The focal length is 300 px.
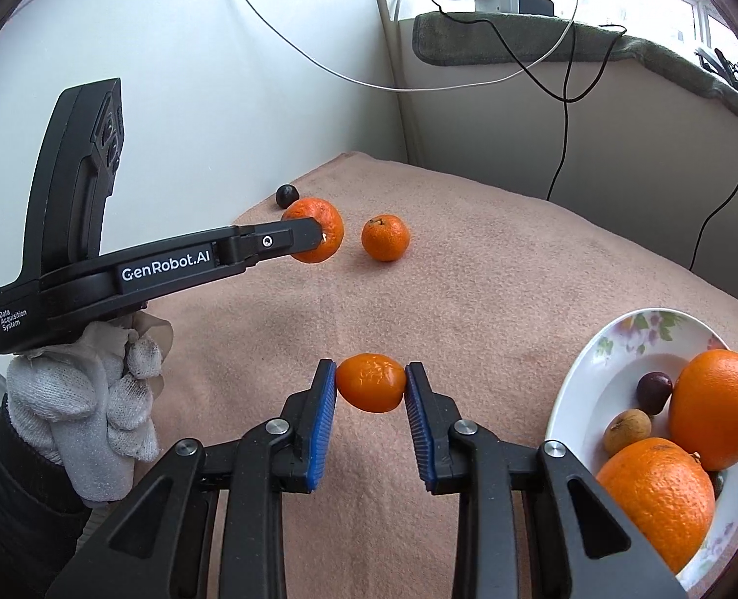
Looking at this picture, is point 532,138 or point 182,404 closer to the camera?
point 182,404

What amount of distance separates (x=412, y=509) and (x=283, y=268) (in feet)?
0.696

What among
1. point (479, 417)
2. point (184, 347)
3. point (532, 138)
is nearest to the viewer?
point (479, 417)

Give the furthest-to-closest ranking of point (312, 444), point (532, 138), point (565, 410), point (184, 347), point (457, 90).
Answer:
point (457, 90)
point (532, 138)
point (184, 347)
point (565, 410)
point (312, 444)

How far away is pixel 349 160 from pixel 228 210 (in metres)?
0.169

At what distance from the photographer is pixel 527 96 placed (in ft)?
0.902

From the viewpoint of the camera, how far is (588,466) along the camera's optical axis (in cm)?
10.1

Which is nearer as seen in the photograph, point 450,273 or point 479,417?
point 479,417

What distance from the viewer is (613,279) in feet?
0.577

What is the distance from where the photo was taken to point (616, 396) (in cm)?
11.8

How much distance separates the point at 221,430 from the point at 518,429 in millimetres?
177

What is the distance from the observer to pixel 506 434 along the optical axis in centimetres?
13.6

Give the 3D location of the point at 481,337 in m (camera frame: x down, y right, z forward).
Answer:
(0.024, 0.070, 0.176)

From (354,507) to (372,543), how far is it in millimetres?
22

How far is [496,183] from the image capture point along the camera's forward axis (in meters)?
0.403

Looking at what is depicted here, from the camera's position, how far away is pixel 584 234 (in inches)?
8.26

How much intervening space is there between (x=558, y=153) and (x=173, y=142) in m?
0.443

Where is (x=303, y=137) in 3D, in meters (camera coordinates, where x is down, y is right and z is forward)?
(-0.203, -0.082, 0.333)

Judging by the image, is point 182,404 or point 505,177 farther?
point 505,177

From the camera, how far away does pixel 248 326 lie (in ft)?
0.718

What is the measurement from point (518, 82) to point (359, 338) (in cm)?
36.3

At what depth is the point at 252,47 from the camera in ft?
0.720

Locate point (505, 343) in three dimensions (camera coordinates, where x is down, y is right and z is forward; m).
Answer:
(0.027, 0.083, 0.169)
